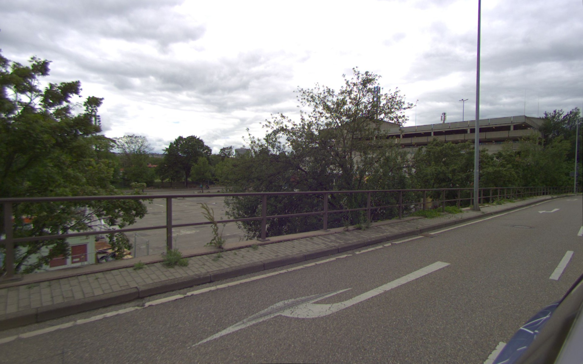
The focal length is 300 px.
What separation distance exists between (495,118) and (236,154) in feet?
235

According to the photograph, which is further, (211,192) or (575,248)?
(575,248)

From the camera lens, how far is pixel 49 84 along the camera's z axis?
17.9 feet

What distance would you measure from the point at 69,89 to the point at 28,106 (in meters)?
0.70

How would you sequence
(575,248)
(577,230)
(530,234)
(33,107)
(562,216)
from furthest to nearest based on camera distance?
(562,216) > (577,230) > (530,234) > (575,248) > (33,107)

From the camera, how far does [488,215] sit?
44.8 feet

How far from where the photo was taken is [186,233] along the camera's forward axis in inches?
1213

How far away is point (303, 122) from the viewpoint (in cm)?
1207

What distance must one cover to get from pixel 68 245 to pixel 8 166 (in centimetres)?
1397

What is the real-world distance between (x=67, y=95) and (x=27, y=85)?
0.71 m

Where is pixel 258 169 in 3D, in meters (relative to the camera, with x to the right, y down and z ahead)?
(-1.00, -0.31, 10.45)

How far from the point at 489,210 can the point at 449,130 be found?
7252 centimetres

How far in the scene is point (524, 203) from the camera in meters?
20.2

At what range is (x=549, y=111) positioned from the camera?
65.5 meters

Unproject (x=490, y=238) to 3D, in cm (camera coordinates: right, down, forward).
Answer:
(546, 154, 809)

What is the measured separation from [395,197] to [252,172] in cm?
645

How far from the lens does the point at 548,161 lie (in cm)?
3706

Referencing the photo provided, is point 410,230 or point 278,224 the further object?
point 278,224

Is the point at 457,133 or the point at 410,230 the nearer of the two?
the point at 410,230

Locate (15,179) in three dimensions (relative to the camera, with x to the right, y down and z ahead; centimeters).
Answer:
(-487, 2, 540)

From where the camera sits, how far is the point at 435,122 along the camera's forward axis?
73.2 meters

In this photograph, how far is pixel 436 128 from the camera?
7342 centimetres

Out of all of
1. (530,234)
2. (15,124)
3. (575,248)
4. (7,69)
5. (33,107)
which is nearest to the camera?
(7,69)
